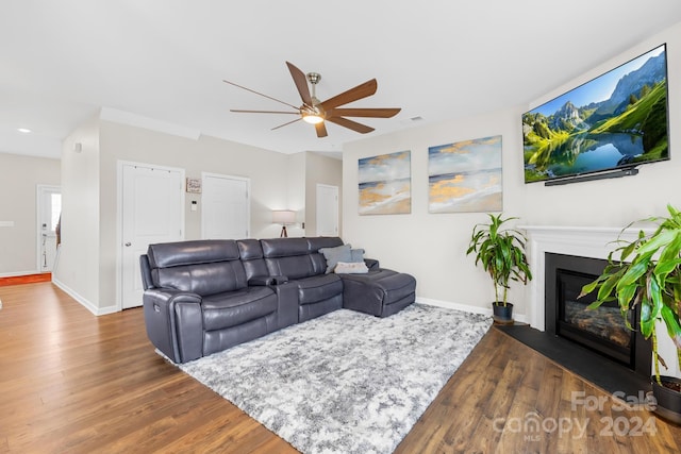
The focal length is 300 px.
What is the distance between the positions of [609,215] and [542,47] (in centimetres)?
159

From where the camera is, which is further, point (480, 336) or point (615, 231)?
point (480, 336)

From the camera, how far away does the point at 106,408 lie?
186cm

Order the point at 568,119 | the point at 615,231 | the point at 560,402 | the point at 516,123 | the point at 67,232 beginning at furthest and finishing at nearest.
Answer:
the point at 67,232 → the point at 516,123 → the point at 568,119 → the point at 615,231 → the point at 560,402

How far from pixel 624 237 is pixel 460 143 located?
7.03ft

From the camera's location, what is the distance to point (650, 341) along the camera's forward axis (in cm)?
218

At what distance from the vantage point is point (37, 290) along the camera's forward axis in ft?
16.4

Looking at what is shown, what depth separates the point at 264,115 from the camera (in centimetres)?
404

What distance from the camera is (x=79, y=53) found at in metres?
2.57

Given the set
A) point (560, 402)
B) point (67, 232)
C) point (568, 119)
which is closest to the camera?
point (560, 402)

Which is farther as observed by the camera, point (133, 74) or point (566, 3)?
point (133, 74)

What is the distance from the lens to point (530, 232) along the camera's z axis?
132 inches

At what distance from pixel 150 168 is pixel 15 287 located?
358 cm

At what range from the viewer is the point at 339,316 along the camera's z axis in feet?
12.1

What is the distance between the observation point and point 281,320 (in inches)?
126

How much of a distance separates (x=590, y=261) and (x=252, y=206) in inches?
194

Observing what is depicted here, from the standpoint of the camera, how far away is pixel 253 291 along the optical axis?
302 cm

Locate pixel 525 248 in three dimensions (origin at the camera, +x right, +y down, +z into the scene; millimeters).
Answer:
(2189, 252, 3535)

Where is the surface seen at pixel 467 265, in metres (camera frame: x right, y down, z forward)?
(1.71, 0.51, 4.00)

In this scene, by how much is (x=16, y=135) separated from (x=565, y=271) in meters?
8.09

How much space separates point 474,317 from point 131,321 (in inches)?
165

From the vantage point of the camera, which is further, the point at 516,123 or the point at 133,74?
the point at 516,123

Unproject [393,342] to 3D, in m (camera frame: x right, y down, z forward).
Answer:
(0.51, 1.12, 2.87)
